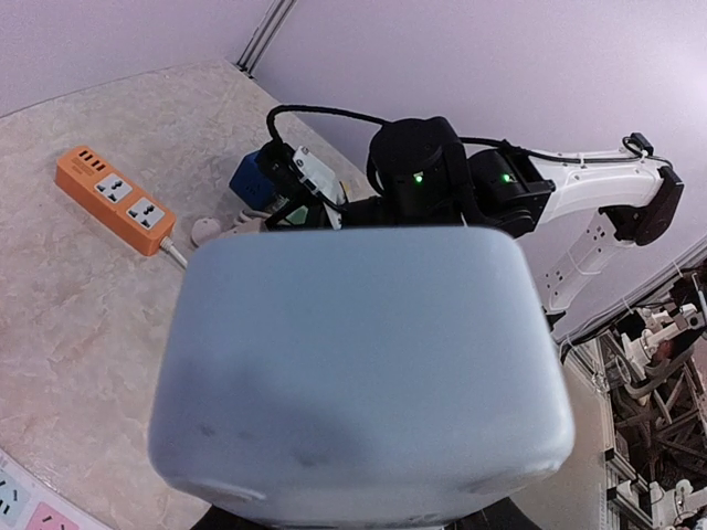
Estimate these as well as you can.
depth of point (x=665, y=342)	45.1 inches
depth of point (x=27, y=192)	12.5 inches
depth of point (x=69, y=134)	15.4 inches
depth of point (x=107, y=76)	18.5 inches
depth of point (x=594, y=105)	23.6 inches
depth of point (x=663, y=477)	78.9 inches
